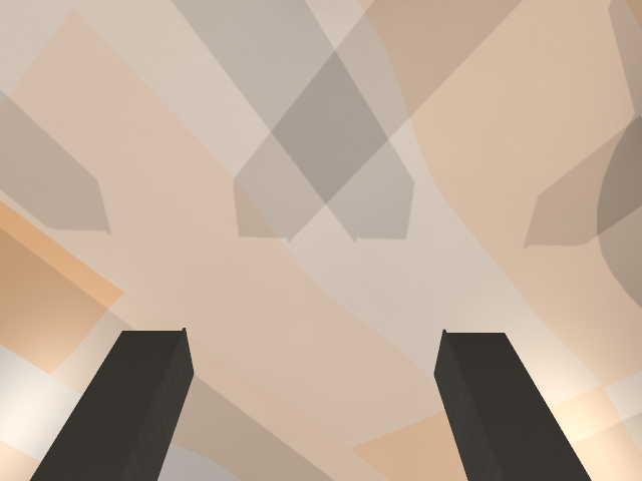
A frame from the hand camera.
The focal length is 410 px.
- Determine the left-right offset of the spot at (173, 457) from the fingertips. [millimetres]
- left 53 millimetres
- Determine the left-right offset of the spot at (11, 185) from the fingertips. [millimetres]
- left 72 millimetres
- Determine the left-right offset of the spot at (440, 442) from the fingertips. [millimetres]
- right 45 millimetres
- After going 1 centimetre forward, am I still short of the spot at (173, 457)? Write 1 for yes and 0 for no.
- 1
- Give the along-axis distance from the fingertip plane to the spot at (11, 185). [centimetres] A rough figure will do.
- 2 centimetres
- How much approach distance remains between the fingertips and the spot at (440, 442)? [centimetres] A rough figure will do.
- 2 centimetres
